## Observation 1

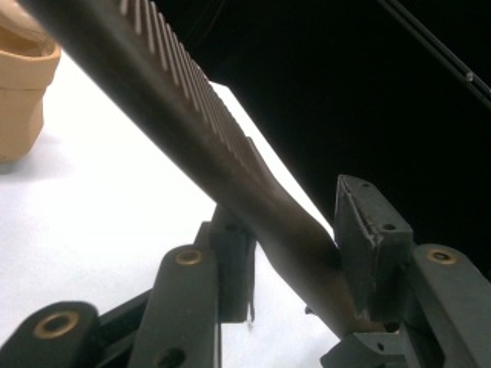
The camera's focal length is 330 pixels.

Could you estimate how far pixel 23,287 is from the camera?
Approx. 17.2 cm
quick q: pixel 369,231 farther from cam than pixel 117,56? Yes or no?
Yes
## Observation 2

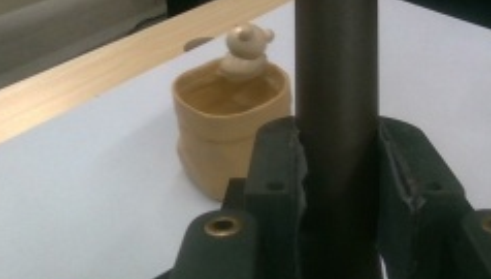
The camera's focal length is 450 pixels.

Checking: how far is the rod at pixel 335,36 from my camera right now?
Approx. 7.7 cm
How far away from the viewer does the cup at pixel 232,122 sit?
Approx. 26.6 cm
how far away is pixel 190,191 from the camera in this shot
Approx. 32.3 cm
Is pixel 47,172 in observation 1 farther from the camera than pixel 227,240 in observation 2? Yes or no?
Yes
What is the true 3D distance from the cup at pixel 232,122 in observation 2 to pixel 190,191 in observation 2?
Approx. 7.9 cm
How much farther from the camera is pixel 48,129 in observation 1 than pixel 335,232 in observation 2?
16.8 cm
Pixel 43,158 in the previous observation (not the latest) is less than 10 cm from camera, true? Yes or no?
No
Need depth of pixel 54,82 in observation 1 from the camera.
Approx. 28.9 cm
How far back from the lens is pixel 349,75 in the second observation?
Approx. 7.7 cm
